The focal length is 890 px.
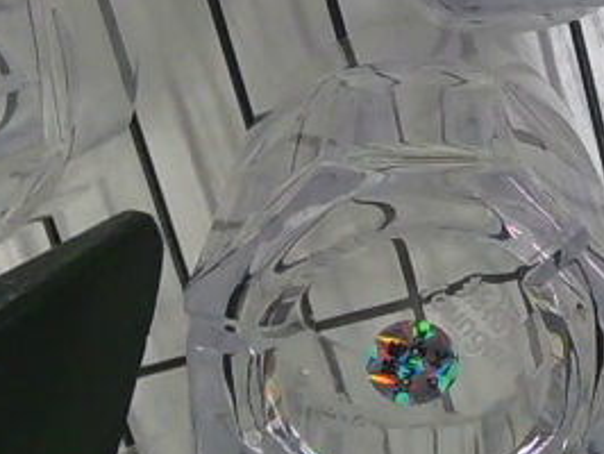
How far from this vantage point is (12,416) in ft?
0.364

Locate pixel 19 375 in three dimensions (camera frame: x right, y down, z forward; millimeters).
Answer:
(-32, 17, 112)

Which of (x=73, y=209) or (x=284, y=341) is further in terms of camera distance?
(x=73, y=209)

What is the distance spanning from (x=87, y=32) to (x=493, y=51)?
0.095 meters

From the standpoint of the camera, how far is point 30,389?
115mm

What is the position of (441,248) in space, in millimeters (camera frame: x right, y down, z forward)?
(19, 3, 123)

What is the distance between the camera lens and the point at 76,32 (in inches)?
7.36

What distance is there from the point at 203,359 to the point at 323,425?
0.065ft

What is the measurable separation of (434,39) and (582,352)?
11.2 cm

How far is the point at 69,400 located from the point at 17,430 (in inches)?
0.52

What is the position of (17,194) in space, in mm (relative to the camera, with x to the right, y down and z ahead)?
(-49, -6, 166)

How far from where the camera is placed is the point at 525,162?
124 millimetres

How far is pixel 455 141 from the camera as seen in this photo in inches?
4.89

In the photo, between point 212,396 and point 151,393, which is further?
point 151,393

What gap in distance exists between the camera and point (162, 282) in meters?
0.243

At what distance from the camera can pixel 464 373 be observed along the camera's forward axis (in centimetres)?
12.8

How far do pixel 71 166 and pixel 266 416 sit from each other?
0.273 ft

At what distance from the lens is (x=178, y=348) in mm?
248

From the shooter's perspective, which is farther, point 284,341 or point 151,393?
point 151,393

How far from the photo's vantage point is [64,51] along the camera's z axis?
0.589 feet
